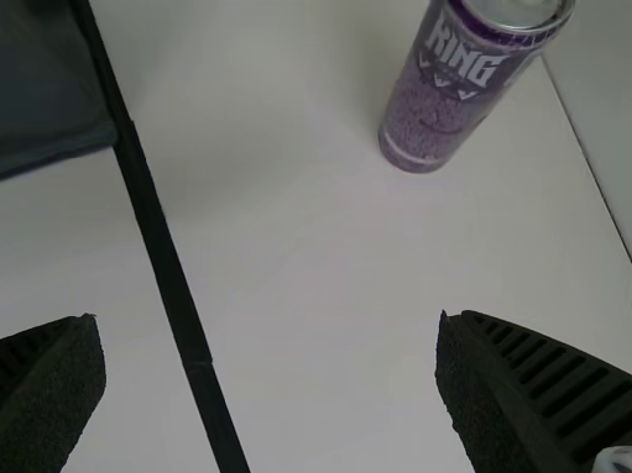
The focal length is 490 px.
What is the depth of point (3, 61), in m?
0.243
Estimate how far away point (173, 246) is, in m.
0.322
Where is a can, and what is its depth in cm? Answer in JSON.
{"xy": [473, 48], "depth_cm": 22.4}
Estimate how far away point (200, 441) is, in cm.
31.0
